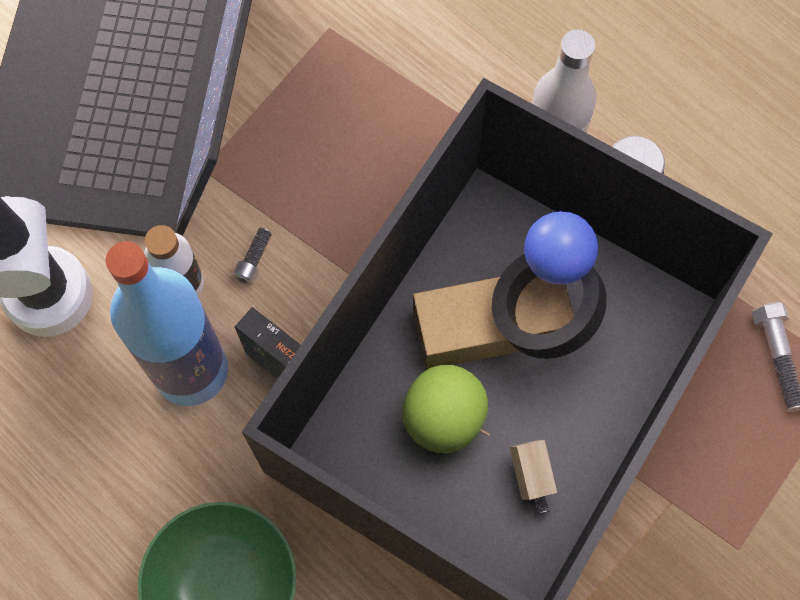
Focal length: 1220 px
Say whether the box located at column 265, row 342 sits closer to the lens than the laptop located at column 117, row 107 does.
yes
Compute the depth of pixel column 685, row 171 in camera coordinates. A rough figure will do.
209cm
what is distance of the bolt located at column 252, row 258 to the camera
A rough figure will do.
125cm
